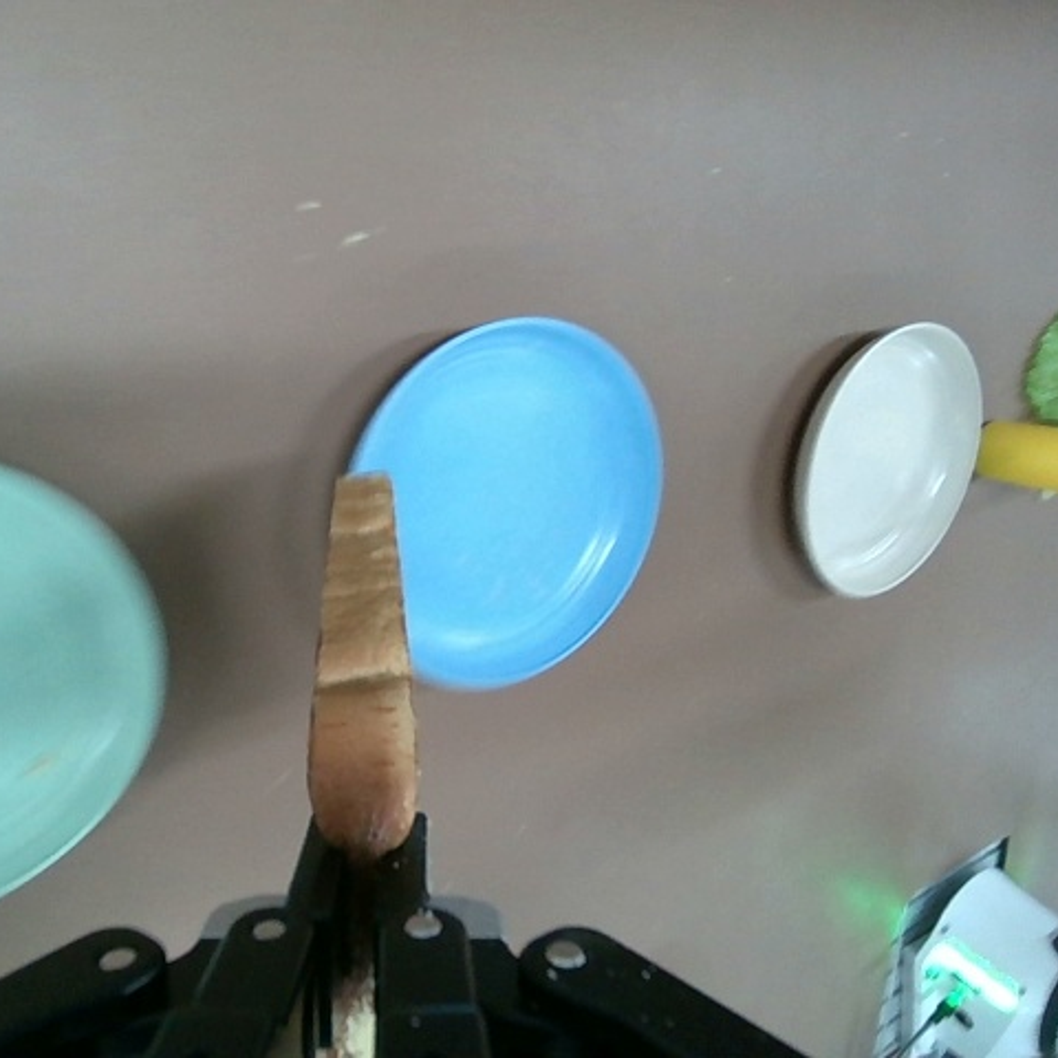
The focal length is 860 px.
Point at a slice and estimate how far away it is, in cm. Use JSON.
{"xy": [364, 686], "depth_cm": 14.4}
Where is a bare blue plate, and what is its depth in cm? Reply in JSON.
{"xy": [523, 510], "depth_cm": 47.3}
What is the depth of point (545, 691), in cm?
52.9
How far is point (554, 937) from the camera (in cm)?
11.2
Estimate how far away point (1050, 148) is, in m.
0.638
